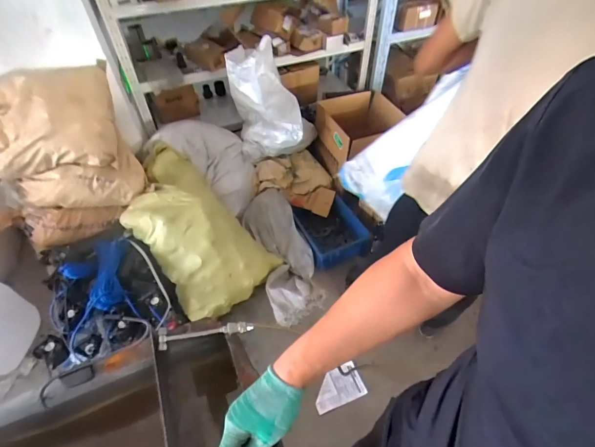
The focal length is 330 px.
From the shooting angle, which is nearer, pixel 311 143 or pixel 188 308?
pixel 188 308

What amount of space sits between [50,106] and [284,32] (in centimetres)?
122.5

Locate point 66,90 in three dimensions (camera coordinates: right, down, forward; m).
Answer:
(-0.812, -0.466, 1.153)

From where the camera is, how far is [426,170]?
834 millimetres

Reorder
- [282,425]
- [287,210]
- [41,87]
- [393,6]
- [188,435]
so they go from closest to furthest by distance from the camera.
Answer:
[282,425] < [188,435] < [41,87] < [287,210] < [393,6]

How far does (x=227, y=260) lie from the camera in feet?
4.340

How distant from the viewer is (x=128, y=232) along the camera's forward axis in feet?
4.658

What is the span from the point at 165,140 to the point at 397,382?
1.482m

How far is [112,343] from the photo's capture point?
1190mm

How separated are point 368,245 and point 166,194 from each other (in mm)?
938

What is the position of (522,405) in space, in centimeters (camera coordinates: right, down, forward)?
(13.8, 11.1, 20.0)

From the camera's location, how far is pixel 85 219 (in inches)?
62.49

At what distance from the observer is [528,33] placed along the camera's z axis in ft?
2.034

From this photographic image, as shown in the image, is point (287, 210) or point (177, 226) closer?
point (177, 226)

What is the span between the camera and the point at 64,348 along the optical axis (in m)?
1.159

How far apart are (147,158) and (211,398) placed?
1.220m

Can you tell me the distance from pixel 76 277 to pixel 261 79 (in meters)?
1.062

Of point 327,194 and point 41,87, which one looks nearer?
point 41,87

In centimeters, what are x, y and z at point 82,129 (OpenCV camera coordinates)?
(-79.1, -34.7, 121.1)

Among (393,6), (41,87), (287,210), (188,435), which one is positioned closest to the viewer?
(188,435)

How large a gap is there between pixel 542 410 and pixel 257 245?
1386 mm

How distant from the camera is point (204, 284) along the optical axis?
1.327 metres

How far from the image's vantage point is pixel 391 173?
112.6 centimetres
